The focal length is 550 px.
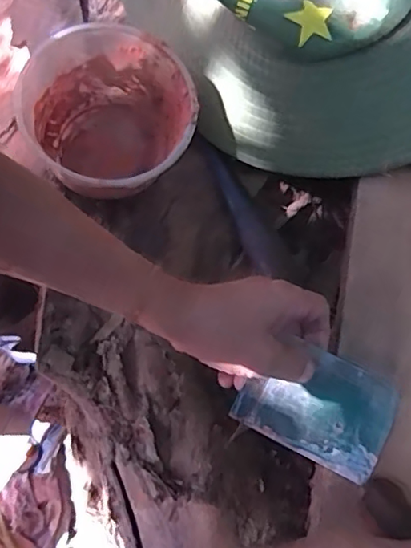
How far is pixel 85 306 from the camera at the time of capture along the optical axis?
49.3 centimetres

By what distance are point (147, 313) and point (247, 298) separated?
7.2cm

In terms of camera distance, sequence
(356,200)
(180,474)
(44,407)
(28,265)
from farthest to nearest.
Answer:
(44,407)
(180,474)
(356,200)
(28,265)

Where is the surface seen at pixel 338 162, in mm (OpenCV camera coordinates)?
(105, -89, 441)

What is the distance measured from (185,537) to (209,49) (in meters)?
0.42

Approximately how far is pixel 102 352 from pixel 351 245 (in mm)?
240

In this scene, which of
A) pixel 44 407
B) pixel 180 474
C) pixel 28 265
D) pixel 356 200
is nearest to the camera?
pixel 28 265

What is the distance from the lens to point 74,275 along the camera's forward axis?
0.37 metres

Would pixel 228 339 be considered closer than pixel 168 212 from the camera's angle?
Yes

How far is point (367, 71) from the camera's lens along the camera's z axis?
0.40 metres

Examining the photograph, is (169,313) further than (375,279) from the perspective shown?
No

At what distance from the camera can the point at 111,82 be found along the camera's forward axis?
486mm

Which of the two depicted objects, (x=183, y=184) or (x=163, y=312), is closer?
(x=163, y=312)

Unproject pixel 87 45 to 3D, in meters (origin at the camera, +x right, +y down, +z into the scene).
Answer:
(-0.099, -0.191, 0.450)

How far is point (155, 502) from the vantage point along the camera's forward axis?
51.2 centimetres

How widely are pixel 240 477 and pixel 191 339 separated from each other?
20.4 centimetres

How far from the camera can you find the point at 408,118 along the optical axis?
422mm

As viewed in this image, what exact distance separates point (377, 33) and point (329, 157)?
95 mm

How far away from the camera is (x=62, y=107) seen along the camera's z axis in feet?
1.59

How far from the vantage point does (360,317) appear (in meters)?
0.44

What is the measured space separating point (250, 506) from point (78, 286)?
0.27 meters

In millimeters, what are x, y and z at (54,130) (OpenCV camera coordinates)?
(-136, -130, 487)

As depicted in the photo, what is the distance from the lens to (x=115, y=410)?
20.11 inches
